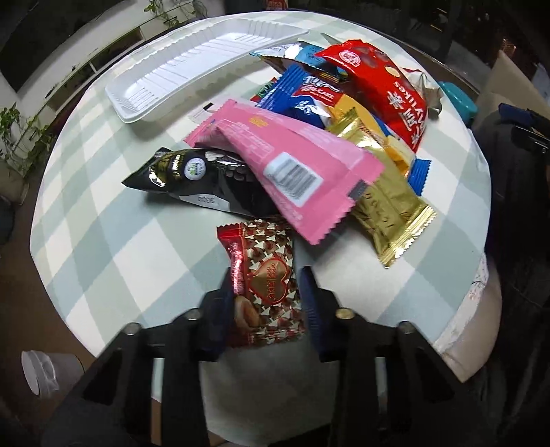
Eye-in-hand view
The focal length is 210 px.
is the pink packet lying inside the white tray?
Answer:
no, it isn't
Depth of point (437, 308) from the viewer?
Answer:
95 millimeters
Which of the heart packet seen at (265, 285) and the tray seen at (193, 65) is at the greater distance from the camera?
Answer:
the tray
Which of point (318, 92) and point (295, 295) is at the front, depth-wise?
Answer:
point (295, 295)
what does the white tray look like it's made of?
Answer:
it looks like it's made of plastic.
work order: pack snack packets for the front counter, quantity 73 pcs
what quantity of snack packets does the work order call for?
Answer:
73 pcs
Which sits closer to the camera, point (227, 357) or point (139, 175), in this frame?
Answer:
point (227, 357)
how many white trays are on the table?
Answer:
there is one white tray.
